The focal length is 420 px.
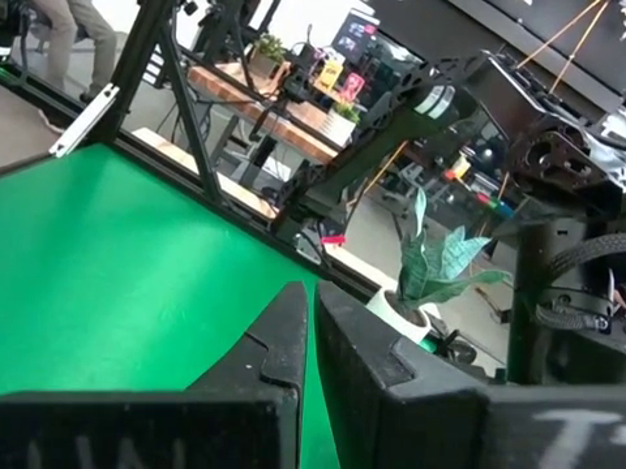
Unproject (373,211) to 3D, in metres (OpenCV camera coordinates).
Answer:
(0.639, -0.245, 4.658)

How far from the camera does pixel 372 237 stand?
12.717 feet

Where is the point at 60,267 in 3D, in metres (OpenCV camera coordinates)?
(-0.278, 0.037, 0.446)

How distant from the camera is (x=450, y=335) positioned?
2.840 ft

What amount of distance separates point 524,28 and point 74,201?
4723 mm

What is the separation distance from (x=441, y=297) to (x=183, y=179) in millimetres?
493

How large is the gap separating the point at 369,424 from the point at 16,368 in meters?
0.38

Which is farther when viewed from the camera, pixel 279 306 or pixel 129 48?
pixel 129 48

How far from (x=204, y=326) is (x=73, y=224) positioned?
0.21 meters

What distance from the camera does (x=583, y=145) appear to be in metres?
0.30

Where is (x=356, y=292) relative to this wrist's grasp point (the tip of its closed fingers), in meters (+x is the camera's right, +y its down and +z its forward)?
(0.080, 0.092, 0.713)

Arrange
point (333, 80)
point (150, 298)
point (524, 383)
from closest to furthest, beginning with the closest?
point (524, 383)
point (150, 298)
point (333, 80)

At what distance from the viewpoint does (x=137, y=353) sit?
0.41m

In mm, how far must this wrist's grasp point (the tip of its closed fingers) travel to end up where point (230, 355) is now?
45

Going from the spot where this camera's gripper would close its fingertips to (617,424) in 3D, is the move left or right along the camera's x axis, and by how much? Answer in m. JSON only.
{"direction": "right", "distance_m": 0.024}

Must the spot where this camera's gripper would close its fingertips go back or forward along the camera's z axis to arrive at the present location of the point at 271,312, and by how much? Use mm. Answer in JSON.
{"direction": "back", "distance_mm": 25}

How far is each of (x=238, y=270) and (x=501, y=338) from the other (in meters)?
3.85

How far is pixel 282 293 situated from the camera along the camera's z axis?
97 mm

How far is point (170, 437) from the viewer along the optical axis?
1.35 inches

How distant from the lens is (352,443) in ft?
0.25

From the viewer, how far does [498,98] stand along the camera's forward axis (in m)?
0.41

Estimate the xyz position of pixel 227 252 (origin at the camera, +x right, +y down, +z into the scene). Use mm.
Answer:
(-140, 28, 683)

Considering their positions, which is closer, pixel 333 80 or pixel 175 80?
pixel 175 80

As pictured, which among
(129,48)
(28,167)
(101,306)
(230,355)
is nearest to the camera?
(230,355)

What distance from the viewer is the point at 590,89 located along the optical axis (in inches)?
171.92

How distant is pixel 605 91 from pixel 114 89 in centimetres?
498.9

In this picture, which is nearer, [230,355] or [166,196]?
[230,355]
